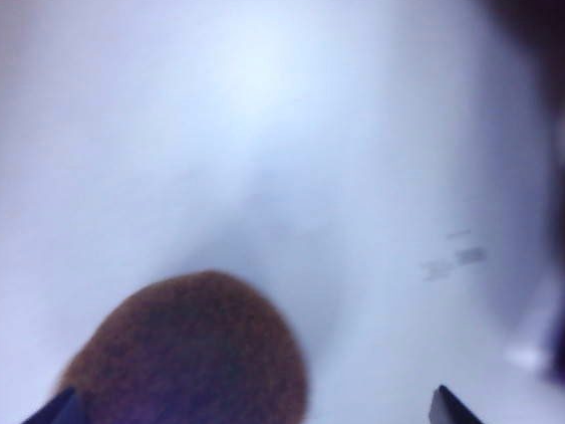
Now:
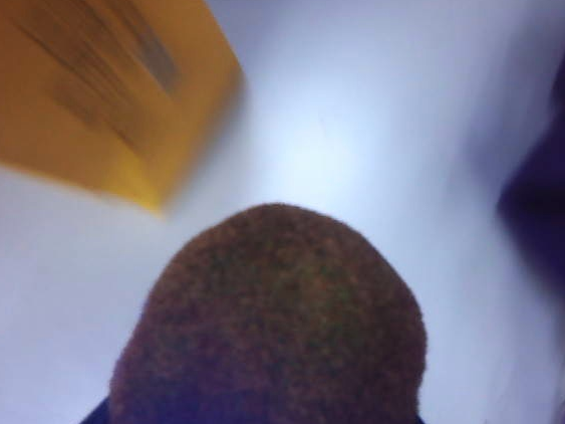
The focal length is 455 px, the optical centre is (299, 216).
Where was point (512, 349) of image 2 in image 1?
[485, 126]
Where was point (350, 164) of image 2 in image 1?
out of view
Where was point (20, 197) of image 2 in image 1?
out of view
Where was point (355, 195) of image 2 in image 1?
out of view
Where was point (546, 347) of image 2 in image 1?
[534, 114]
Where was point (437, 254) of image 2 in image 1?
[359, 3]
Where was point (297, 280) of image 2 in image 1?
moved
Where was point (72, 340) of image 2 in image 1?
out of view
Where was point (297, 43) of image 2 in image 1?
out of view
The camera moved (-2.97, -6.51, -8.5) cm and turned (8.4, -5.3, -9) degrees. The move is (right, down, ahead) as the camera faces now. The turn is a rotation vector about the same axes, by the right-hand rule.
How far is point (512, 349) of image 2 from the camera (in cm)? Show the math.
Match in image 1: (485, 126)
Lens distortion: small
Corrected for the turn = (485, 126) rotated by (-8.4, 5.3, 9) degrees = (540, 225)
Shift in y = 225 - 349 = -124 px
Pixels from centre = 225 - 216 = 9 px
Depth = (focal length * move down - pixels from centre * move ahead) / shift = (455 * (-6.51) - 9 * (-8.5)) / (-124) = (-2962.05 - (-76.5)) / (-124) = -2885.55 / (-124) = 23.3 cm
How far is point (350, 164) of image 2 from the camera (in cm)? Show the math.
Match in image 1: out of view, so can't triangulate
Depth ≈ 26.0 cm
